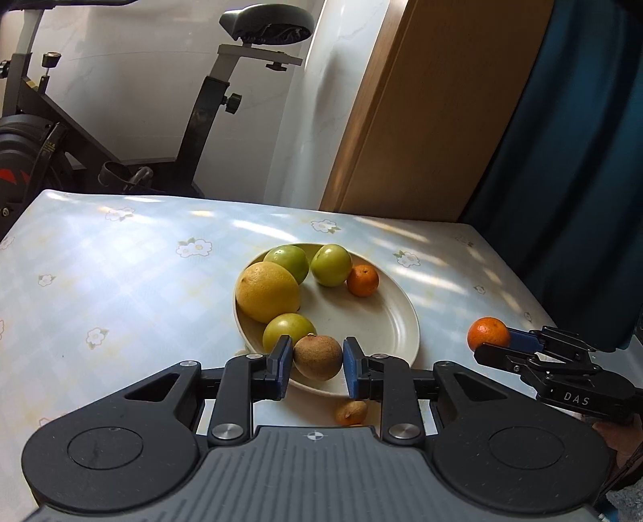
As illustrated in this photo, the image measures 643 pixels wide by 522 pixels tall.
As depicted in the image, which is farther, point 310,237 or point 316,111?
point 316,111

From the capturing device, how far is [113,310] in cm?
24.9

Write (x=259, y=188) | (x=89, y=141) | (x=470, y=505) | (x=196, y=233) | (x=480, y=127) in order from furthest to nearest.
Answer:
1. (x=259, y=188)
2. (x=89, y=141)
3. (x=480, y=127)
4. (x=196, y=233)
5. (x=470, y=505)

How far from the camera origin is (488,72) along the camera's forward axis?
1.262ft

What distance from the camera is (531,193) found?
517 millimetres

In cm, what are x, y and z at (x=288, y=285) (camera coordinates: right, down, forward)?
(-2.5, 1.1, 27.0)

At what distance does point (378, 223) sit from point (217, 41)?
775 mm

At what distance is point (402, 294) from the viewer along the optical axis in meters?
0.345

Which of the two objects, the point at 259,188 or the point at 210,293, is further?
the point at 259,188

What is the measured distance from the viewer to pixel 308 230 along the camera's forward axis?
439 mm

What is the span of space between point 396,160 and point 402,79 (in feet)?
0.491

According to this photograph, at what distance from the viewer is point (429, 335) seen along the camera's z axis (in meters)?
0.343

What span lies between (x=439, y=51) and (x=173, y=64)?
79.1 centimetres

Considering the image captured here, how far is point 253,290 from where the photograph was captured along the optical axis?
256 mm

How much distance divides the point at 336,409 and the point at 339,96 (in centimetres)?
55.9

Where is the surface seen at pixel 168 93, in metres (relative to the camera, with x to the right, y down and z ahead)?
(-0.479, -0.580, 0.758)

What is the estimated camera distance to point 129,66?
63.9cm

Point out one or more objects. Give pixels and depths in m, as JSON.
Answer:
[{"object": "brown rough-skinned fruit", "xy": [318, 357], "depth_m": 0.145}, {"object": "round cream glazed plate", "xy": [396, 321], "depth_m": 0.332}, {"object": "pale floral plastic tablecloth", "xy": [133, 277], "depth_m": 0.286}]
